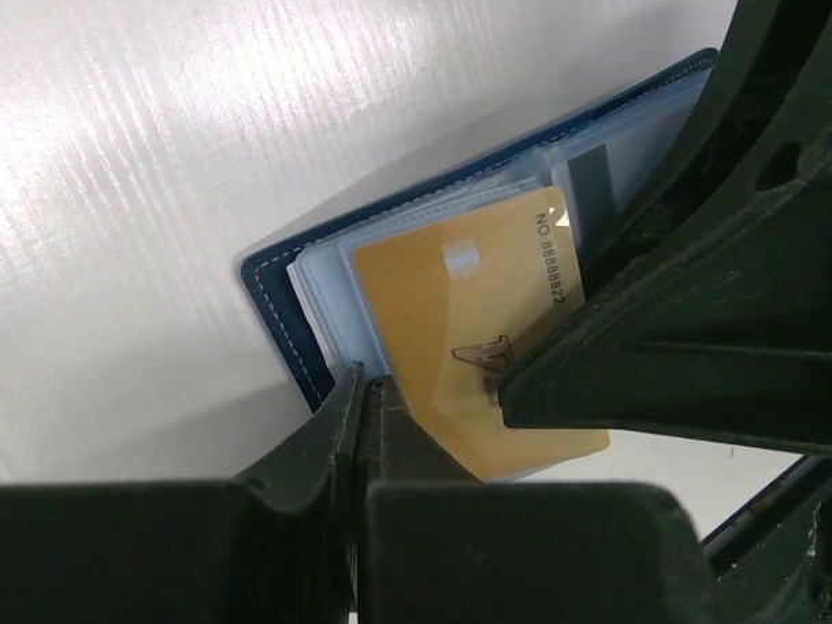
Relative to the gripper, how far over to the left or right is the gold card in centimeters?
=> Right 2.4 cm
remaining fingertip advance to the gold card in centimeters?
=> Approximately 1.0 cm
